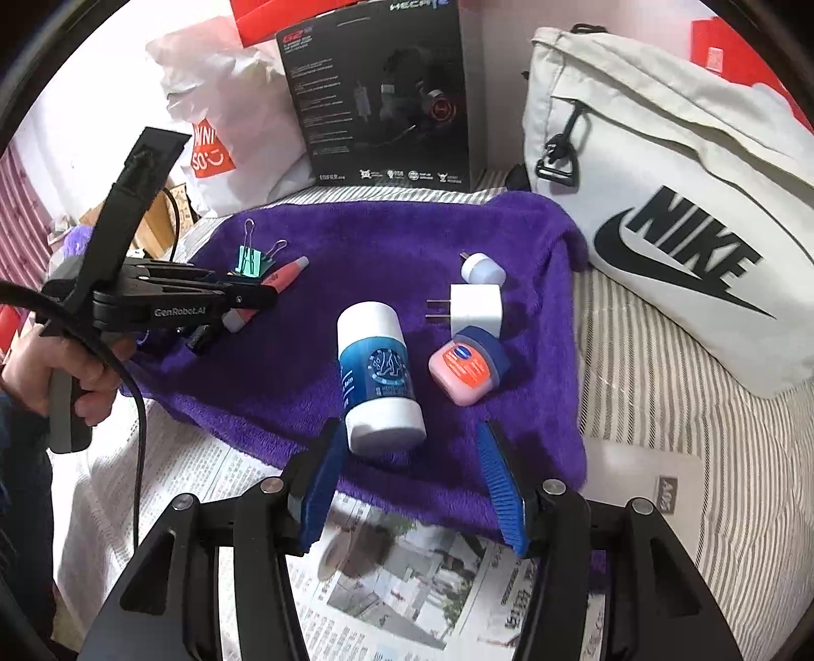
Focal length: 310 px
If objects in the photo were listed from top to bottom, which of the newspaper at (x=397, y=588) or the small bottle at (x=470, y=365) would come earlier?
The small bottle.
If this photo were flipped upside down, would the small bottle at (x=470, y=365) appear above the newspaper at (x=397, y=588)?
No.
